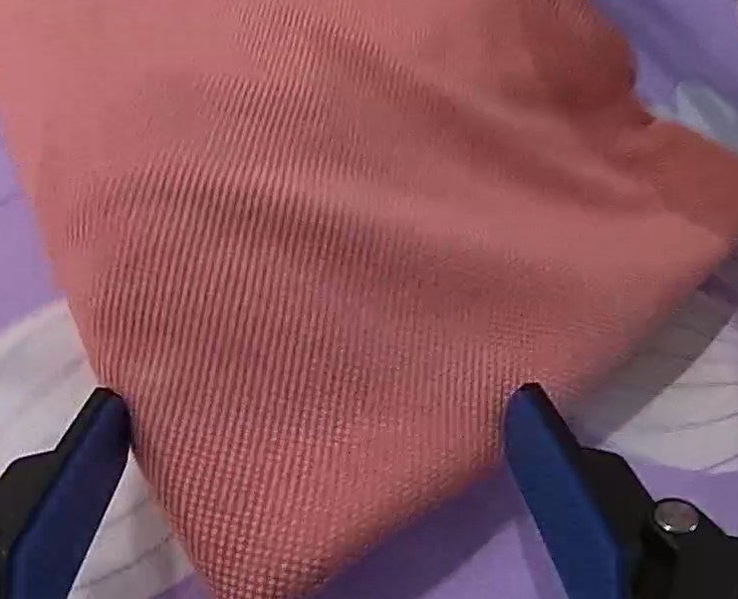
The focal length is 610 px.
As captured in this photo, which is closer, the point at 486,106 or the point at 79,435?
the point at 79,435

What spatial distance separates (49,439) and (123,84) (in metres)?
0.09

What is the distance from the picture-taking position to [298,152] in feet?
0.43

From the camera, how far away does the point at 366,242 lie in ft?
0.42

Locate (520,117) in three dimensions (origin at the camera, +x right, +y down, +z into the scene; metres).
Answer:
(0.043, -0.050, 0.163)

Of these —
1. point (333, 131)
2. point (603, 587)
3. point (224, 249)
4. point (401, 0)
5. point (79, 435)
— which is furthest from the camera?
point (401, 0)

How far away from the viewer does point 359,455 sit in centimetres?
11.2

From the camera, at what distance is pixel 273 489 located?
106 mm

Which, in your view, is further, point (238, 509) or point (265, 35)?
point (265, 35)

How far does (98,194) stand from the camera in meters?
0.12

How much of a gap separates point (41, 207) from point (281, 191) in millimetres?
58

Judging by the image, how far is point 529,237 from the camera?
0.478ft

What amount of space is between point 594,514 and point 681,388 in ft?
0.31

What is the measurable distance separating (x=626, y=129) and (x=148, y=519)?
0.557 ft

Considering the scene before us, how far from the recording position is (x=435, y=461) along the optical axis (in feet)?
0.38

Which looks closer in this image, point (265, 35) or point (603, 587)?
point (603, 587)

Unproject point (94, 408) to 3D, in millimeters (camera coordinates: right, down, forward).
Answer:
(-49, 21, 102)

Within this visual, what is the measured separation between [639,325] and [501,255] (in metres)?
0.04

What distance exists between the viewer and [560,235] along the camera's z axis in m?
0.15

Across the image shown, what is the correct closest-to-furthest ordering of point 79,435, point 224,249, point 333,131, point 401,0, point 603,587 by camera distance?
point 603,587 < point 79,435 < point 224,249 < point 333,131 < point 401,0

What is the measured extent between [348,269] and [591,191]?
3.08 inches

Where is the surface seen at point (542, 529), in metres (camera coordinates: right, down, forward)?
(0.030, 0.040, 0.098)

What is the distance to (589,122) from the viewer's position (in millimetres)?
171
